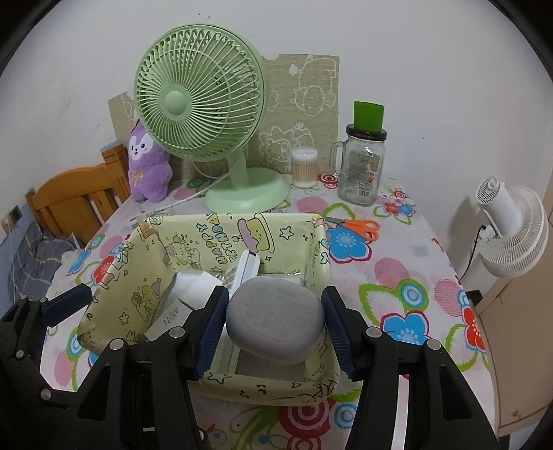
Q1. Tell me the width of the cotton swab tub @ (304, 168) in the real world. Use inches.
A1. 2.0 in

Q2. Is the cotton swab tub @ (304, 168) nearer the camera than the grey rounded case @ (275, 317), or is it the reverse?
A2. the grey rounded case

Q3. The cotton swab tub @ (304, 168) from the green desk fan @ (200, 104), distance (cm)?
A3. 24.6 cm

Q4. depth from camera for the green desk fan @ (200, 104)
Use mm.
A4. 211 mm

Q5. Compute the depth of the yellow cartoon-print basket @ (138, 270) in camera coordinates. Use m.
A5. 0.191 m

